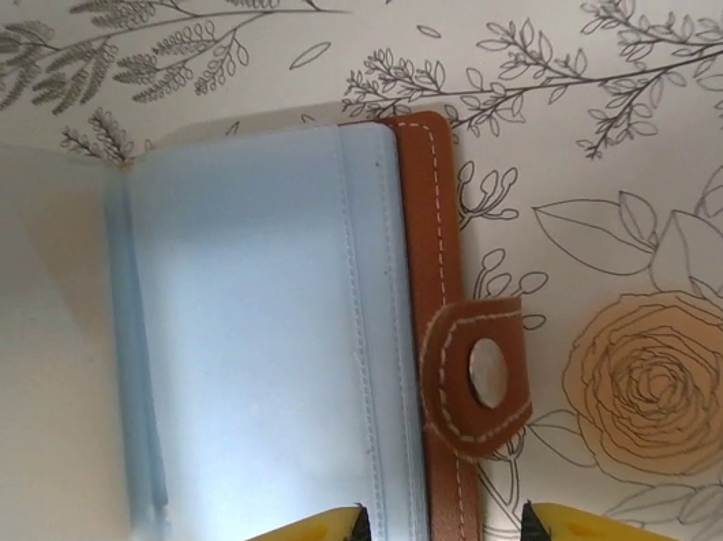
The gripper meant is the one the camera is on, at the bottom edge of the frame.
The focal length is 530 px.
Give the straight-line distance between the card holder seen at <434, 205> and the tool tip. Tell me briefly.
It measures 6.5 cm.
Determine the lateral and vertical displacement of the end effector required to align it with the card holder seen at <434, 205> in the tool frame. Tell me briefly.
You'd move 0.2 cm left and 4.7 cm up.
